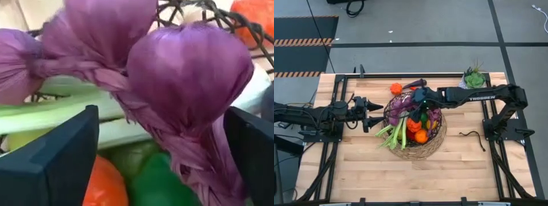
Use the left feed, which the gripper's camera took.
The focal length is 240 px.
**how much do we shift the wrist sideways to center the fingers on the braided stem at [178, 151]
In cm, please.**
0.6 centimeters right

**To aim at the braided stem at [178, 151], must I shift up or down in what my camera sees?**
down

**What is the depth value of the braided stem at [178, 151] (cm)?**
10.8 centimeters

